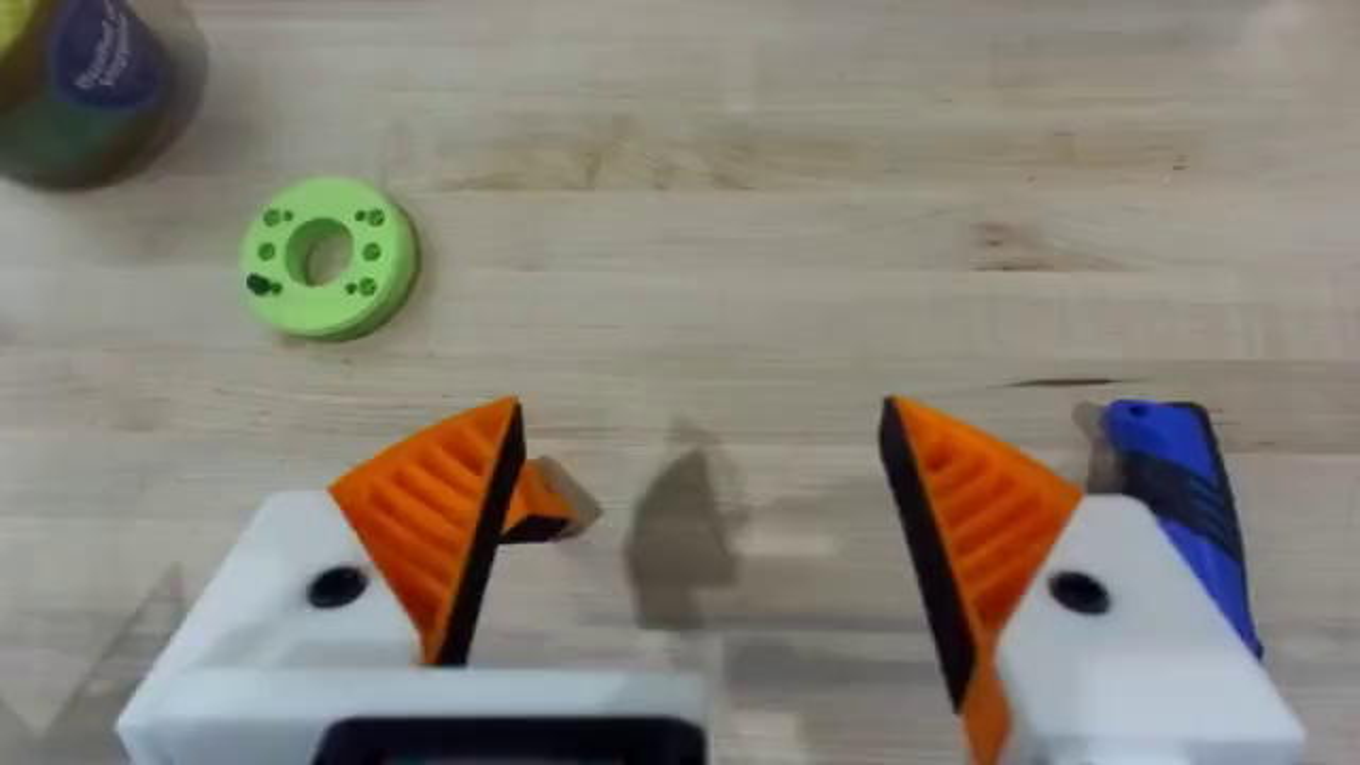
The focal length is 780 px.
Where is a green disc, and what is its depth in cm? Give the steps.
Pixel: (336, 309)
Endpoints: (241, 259), (417, 259)
Size in the image = 417 - 241 = 176 px
Actual size ~ 9.2 cm
Depth = focal length * actual size / size in the image = 780 * 9.2 / 176 = 40.8 cm
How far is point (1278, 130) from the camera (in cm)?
40.3
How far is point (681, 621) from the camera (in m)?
0.377
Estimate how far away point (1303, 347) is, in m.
0.380
